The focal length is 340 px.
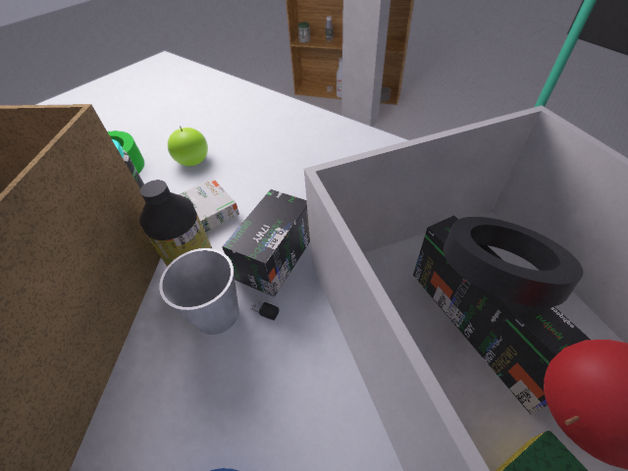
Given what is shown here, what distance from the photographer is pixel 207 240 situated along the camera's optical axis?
47.5cm

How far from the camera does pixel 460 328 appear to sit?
399mm

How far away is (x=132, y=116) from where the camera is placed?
774mm

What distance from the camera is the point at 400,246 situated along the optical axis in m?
0.490

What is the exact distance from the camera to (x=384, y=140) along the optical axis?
66.5cm

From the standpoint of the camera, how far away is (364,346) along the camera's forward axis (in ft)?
1.065

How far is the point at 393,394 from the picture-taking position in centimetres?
27.6

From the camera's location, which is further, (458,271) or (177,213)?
(177,213)

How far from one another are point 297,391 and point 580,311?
0.350 m

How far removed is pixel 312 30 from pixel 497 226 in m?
2.137

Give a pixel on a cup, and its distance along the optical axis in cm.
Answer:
[201,287], 43.1 cm

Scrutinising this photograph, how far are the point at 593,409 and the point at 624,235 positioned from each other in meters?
0.231

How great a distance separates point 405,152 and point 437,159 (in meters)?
0.050

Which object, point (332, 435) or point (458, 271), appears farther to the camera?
point (332, 435)

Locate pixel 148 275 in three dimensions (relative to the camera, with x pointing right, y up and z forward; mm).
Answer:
(-227, -55, 470)

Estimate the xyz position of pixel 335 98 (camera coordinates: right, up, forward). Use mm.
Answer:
(135, 877, 2190)

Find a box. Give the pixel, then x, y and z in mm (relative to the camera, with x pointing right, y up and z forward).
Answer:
[269,241], at (-54, -8, 414)

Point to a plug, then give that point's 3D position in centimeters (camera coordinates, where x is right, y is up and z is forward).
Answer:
(265,309), at (-6.0, -9.2, 42.3)

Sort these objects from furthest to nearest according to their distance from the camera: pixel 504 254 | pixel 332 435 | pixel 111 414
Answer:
pixel 504 254, pixel 111 414, pixel 332 435

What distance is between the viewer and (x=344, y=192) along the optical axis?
0.384 m
